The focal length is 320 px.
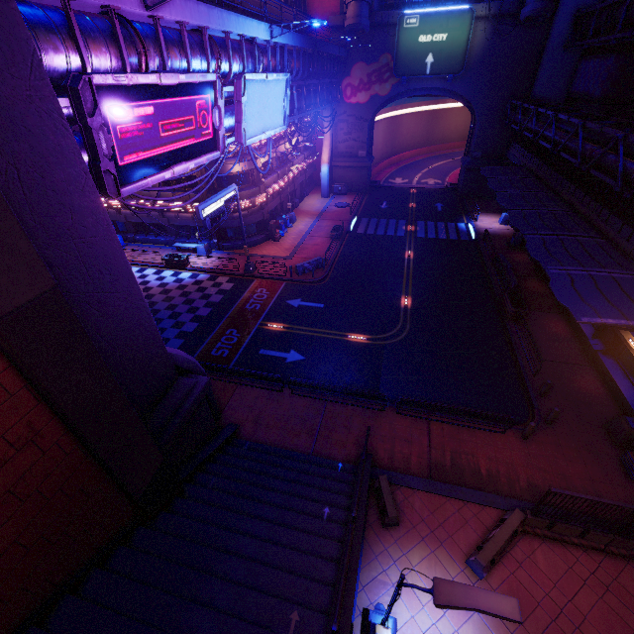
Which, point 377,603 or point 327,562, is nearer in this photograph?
point 327,562

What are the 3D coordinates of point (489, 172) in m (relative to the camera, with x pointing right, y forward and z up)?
(16.12, 29.56, 13.44)

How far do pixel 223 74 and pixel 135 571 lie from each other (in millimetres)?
19284

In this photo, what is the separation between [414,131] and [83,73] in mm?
66055

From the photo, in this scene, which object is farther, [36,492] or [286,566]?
[286,566]

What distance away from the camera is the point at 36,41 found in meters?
7.41

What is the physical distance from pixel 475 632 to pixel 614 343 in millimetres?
15758

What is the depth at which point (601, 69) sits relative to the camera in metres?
26.6

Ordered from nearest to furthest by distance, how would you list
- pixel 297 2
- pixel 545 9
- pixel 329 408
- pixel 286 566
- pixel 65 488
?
pixel 65 488 → pixel 286 566 → pixel 329 408 → pixel 545 9 → pixel 297 2

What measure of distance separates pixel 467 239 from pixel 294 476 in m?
28.8

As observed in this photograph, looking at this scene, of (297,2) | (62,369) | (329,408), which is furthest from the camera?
(297,2)

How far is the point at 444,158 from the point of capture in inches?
2454

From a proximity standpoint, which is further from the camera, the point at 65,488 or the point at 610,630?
the point at 610,630

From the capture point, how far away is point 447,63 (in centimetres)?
3484

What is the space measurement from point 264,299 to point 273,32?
1634 cm

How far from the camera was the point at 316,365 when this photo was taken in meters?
18.7

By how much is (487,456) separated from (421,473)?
3.10 m

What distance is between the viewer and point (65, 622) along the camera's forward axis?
6777 mm

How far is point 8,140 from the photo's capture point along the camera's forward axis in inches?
235

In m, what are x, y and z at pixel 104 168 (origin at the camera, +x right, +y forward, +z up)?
(-6.02, 8.98, 4.20)

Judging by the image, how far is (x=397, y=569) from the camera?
10.6 m

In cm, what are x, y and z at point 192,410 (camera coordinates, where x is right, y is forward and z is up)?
(-461, 1175, -347)

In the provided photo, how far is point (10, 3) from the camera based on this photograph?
5.74m
